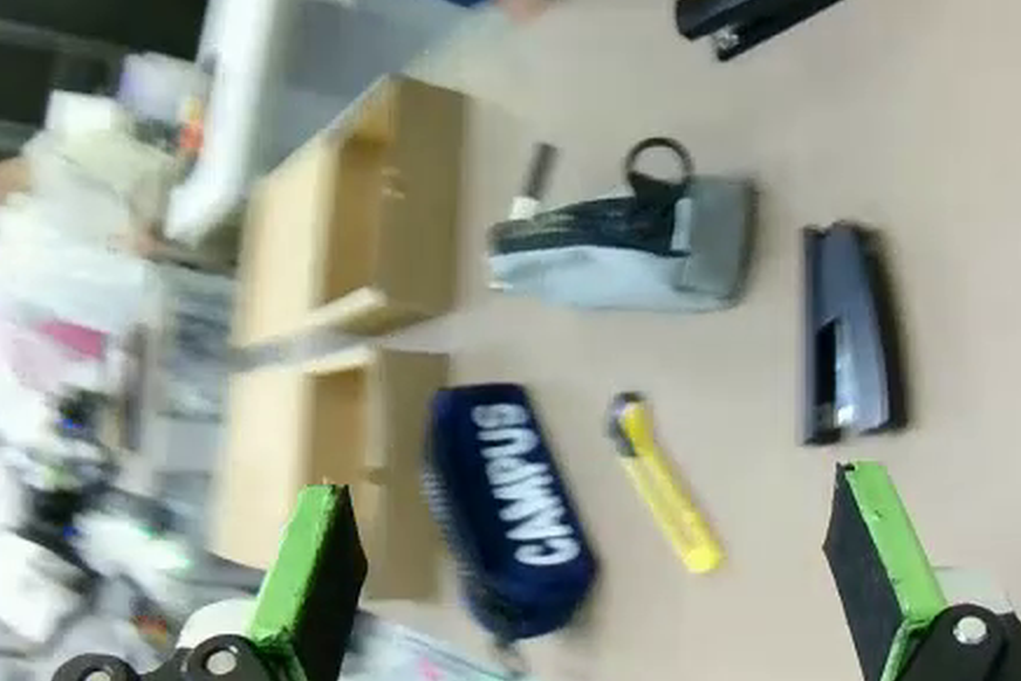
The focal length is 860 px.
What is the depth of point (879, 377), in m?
0.416
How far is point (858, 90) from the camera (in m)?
0.476
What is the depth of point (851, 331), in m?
0.436
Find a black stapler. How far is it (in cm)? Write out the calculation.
Position in the image: (855, 382)
Edge pixels: (854, 225), (854, 431)
Span in pixels = 431 − 225 = 206 px
Actual span ≈ 11.2 cm
Distance from the camera = focal length × actual span / span in pixels = 860 × 11.2 / 206 = 46.8 cm
